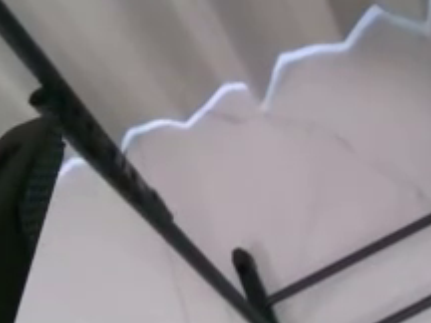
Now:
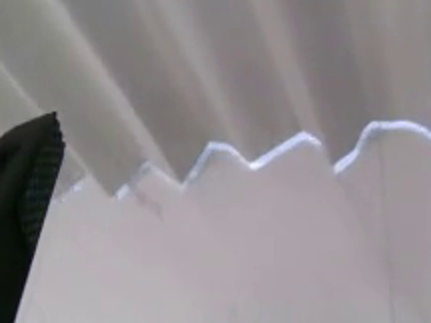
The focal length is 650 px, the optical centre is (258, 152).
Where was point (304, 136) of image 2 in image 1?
[70, 157]
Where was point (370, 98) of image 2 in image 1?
[114, 106]
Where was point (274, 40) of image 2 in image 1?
[1, 79]
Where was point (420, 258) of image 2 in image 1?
[189, 227]
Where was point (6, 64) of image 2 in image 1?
out of view
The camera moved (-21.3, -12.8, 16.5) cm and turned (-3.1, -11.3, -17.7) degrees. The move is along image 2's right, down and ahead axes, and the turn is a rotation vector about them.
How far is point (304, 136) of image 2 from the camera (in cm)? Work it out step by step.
Same point in image 1: (70, 157)
Lens distortion: small
Corrected for the turn = (70, 157) rotated by (3.1, 11.3, 17.7) degrees = (213, 86)
Disparity in x = 213 - 304 = -91 px
Pixels from centre = 213 - 258 = -45 px
Depth = (focal length * move right - pixels from centre * move ahead) / disparity = (650 * (-21.3) - (-45) * 16.5) / (-91) = (-13845 - (-742.5)) / (-91) = -13102.5 / (-91) = 144.0 cm
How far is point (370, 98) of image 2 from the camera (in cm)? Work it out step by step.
Same point in image 1: (114, 106)
Lens distortion: small
Corrected for the turn = (114, 106) rotated by (3.1, 11.3, 17.7) degrees = (268, 51)
Disparity in x = 268 - 370 = -102 px
Pixels from centre = 268 - 258 = 10 px
Depth = (focal length * move right - pixels from centre * move ahead) / disparity = (650 * (-21.3) - 10 * 16.5) / (-102) = (-13845 - 165) / (-102) = -14010 / (-102) = 137.4 cm
